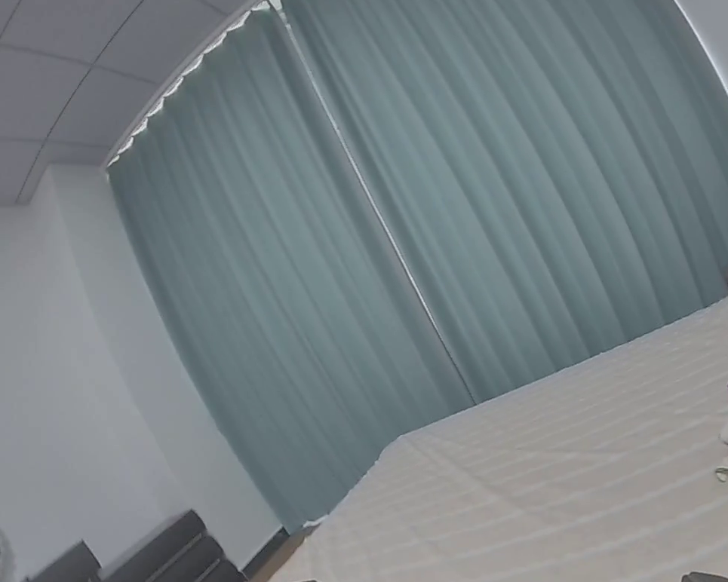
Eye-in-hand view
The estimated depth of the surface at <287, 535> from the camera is 238 centimetres.
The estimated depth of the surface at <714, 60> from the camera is 119 centimetres.
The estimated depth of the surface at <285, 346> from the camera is 225 centimetres.
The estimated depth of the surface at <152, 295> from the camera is 267 centimetres.
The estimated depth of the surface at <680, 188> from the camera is 135 centimetres.
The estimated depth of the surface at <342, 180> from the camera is 200 centimetres.
